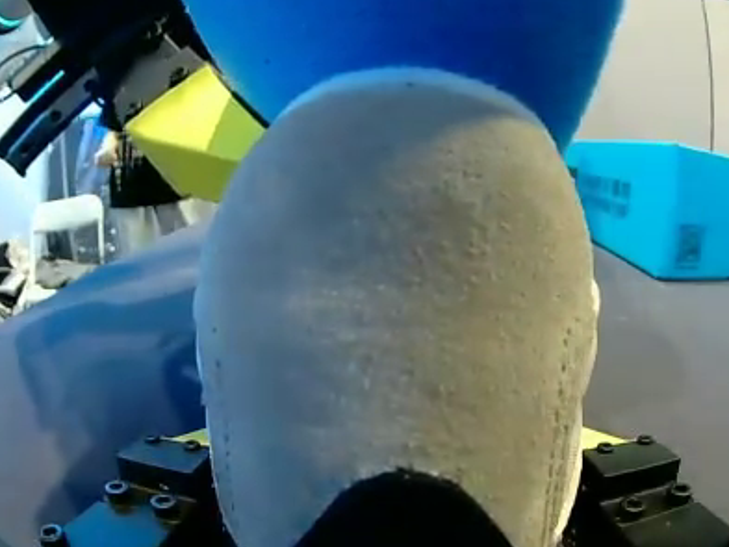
Prompt: Note to self: check how much farther the surface at (x=190, y=260) is from the camera than the shoe @ (x=396, y=321). Roughly is fine. Reply in plain English.
Response: Depth difference is 15 in.

Prompt: Is the surface at (x=145, y=293) farther from the camera than the surface at (x=84, y=167)?
Response: no

Prompt: Say whether the surface at (x=694, y=114) sits closer to the lens than the surface at (x=347, y=338) does.
Response: no

Prompt: nearer the camera? the surface at (x=659, y=139) or the surface at (x=140, y=334)
Reply in plain English.
Response: The surface at (x=140, y=334) is closer.

